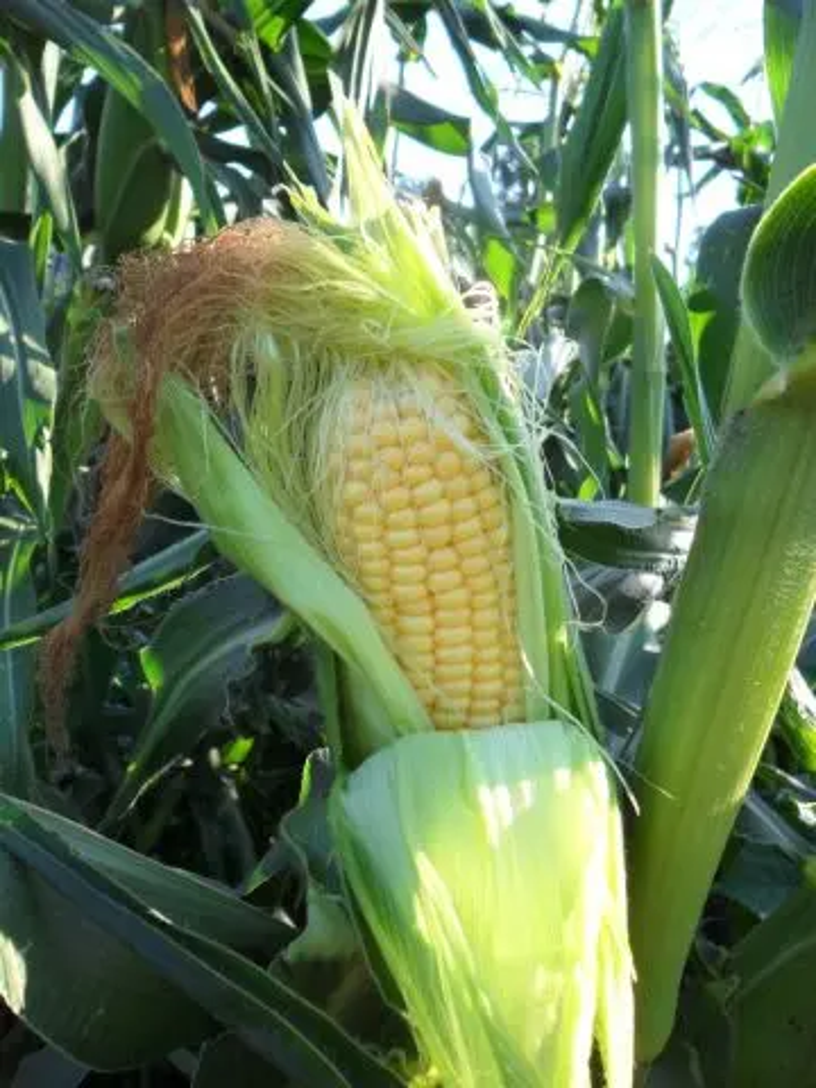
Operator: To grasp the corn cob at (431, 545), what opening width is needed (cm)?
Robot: Edge to edge, the corn cob at (431, 545) spans 4.5cm.
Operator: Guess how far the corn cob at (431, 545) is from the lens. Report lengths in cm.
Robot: From the viewpoint of this photo, the corn cob at (431, 545) is 61.1cm away.
